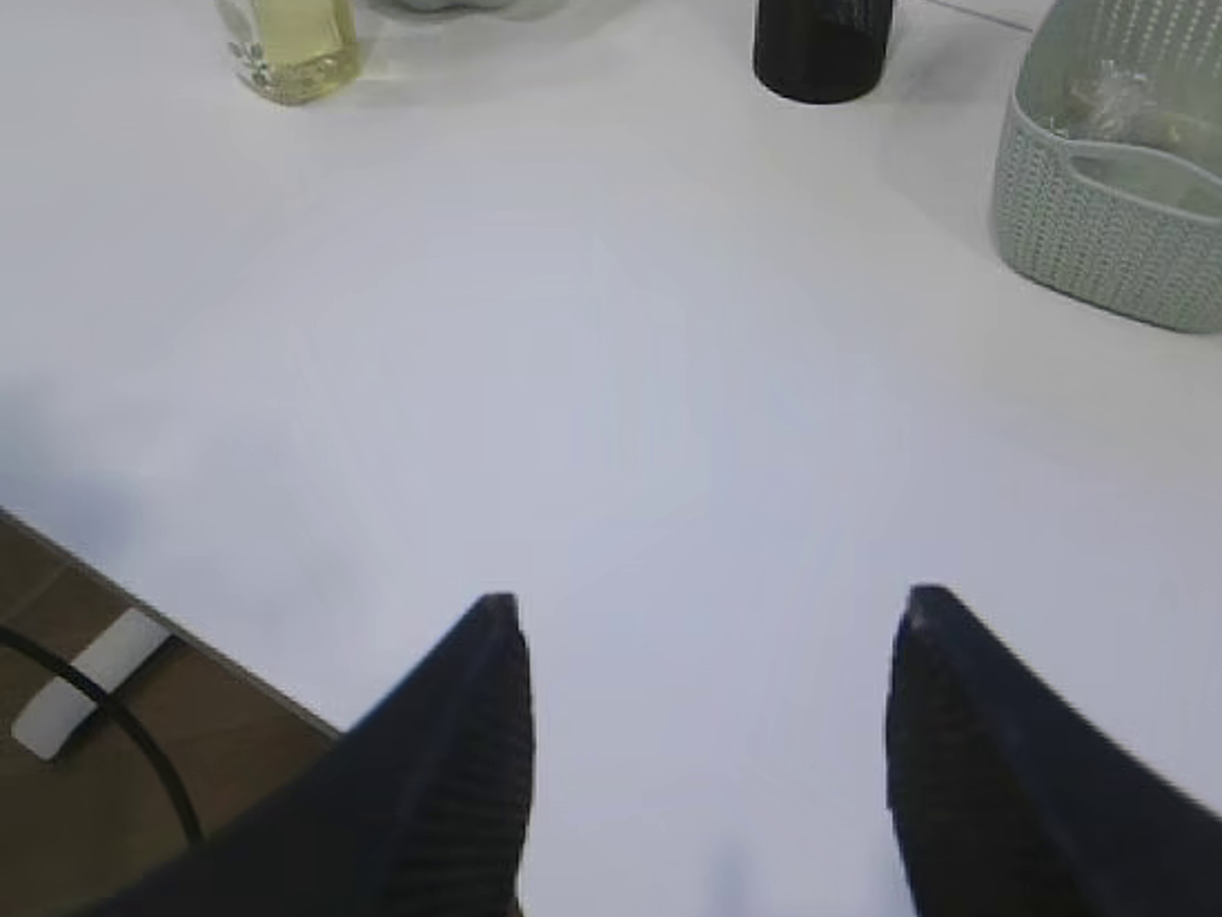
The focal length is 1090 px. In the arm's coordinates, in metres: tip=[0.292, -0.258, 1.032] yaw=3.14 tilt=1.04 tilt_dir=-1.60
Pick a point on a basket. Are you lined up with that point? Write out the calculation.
Basket: pixel (1185, 228)
Spot straight below the gripper: below the image
Offset right in the image ≈ 0.222 m
Offset up in the image ≈ 0.275 m
Image right, in the arm's axes = (cos(yaw), sin(yaw)) = (cos(3.14), sin(3.14)) = (-1.000, 0.002)
Image up, in the arm's axes = (-sin(yaw), cos(yaw)) = (-0.002, -1.000)
Move = offset right × image right + offset up × image up = 0.222 × (-1.000, 0.002) + 0.275 × (-0.002, -1.000) = (-0.223, -0.275) m
New position = tip + move = (0.292, -0.258) + (-0.223, -0.275) = (0.069, -0.533) m
Distance to move = √((-0.223)² + (-0.275)²) = 0.354 m
Lined up (within 0.02 m)? 0.354 ≥ 0.02, so no
